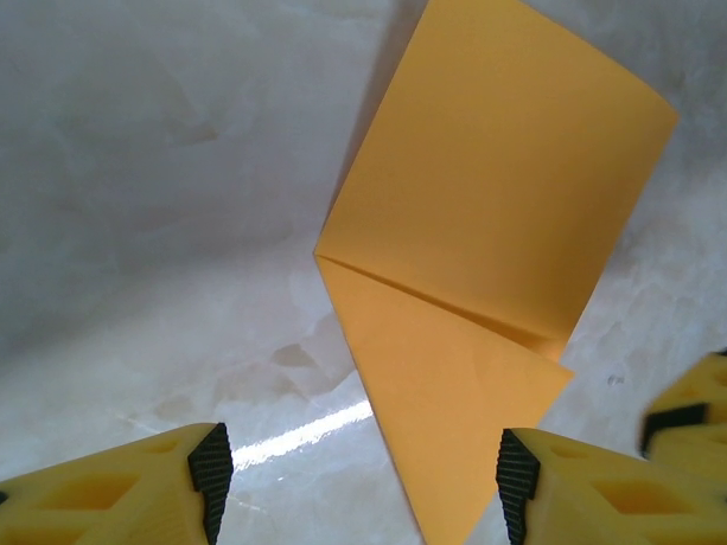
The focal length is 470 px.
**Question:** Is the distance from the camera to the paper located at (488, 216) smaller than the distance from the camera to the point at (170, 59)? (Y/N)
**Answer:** N

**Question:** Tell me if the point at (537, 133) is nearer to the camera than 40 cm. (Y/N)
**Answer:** Y

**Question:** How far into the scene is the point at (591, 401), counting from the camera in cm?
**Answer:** Estimated at 22.9 cm.

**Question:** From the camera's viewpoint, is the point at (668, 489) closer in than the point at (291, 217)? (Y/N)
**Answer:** Y

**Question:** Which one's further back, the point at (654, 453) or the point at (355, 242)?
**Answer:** The point at (355, 242) lies farther out.

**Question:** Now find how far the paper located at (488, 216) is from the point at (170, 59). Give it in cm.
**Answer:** approx 11.2 cm

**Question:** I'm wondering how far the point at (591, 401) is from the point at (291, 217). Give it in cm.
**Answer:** About 17.9 cm, straight-line.

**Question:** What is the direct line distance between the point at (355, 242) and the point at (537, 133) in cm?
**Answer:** ~8.0 cm

